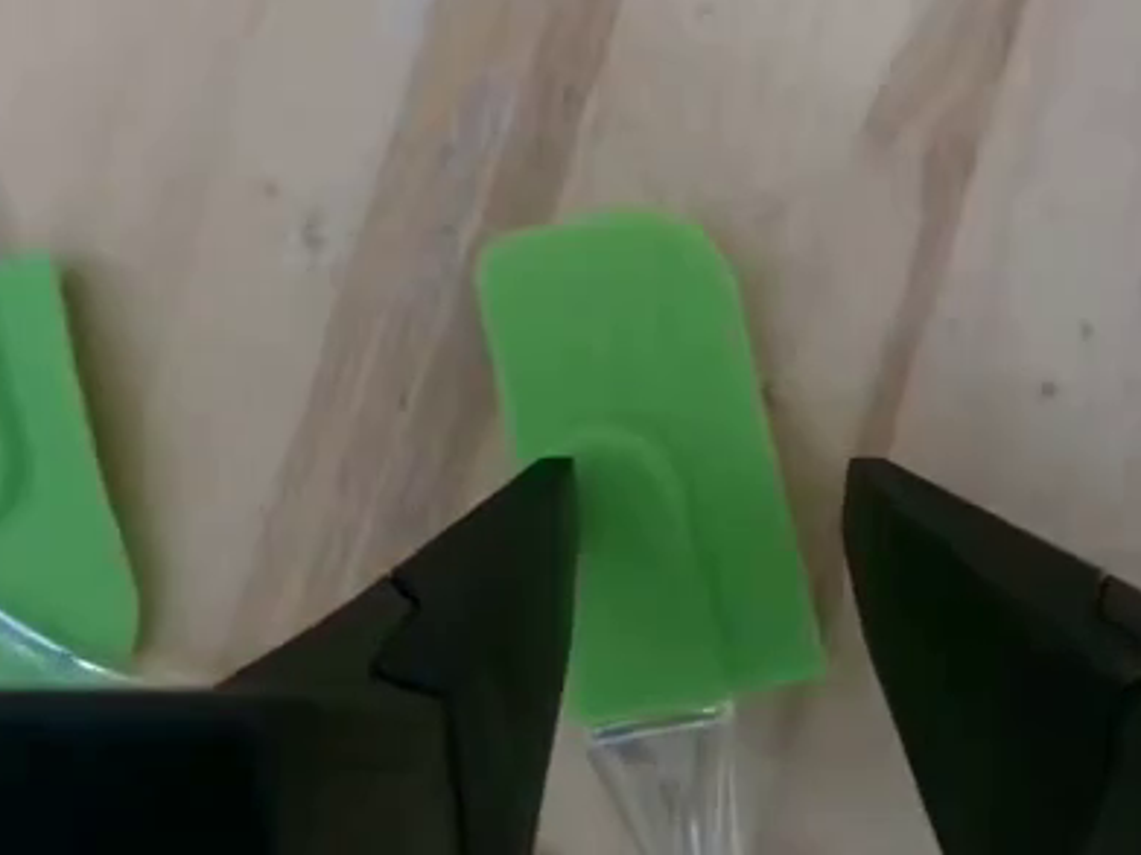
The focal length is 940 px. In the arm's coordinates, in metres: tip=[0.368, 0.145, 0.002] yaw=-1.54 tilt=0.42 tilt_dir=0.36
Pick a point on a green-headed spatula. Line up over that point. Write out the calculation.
Green-headed spatula: at (649, 482)
Going straight down, the gripper lands at: (705, 492)
Gap right in the image ≈ -0.006 m
Gap up in the image ≈ 0.001 m
Image right, in the arm's axes = (cos(yaw), sin(yaw)) = (cos(-1.54), sin(-1.54)) = (0.031, -1.000)
Image up, in the arm's axes = (-sin(yaw), cos(yaw)) = (1.000, 0.031)
Move = gap right × image right + gap up × image up = -0.006 × (0.031, -1.000) + 0.001 × (1.000, 0.031) = (0.001, 0.006) m
Target = tip + move = (0.368, 0.145) + (0.001, 0.006) = (0.369, 0.151) m
Length of the move = √(0.001² + 0.006²) = 0.006 m
Lined up already (within 0.02 m)? 0.006 < 0.02, so yes
